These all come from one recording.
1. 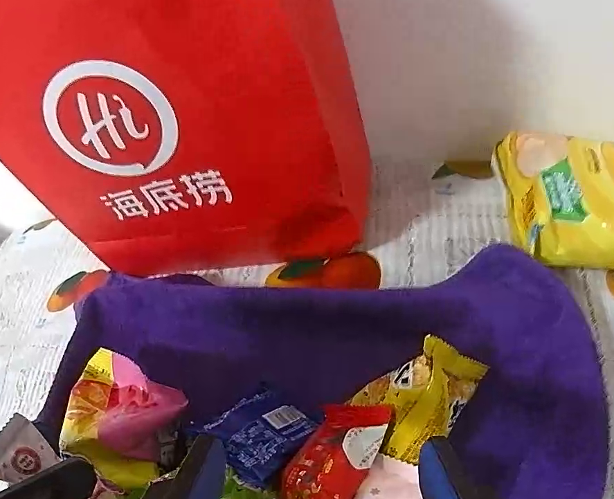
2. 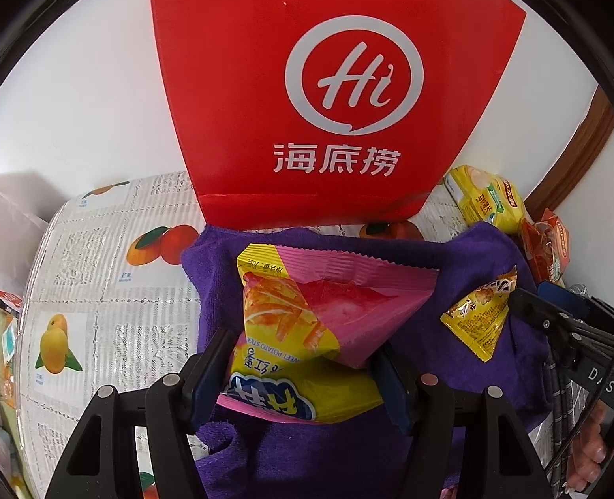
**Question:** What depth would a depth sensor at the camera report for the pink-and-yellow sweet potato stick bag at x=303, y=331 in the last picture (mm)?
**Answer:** 83

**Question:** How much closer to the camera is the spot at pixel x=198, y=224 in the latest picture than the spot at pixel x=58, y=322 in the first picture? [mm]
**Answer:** 118

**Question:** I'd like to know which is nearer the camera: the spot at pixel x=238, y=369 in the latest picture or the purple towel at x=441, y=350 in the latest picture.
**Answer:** spot at pixel x=238, y=369 in the latest picture

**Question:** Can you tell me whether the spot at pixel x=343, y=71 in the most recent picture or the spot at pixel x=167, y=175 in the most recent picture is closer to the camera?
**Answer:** spot at pixel x=343, y=71 in the most recent picture

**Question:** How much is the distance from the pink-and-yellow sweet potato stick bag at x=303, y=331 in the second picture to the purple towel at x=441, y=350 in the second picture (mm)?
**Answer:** 167

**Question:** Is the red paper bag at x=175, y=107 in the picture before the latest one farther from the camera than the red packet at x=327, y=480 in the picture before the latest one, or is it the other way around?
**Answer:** red paper bag

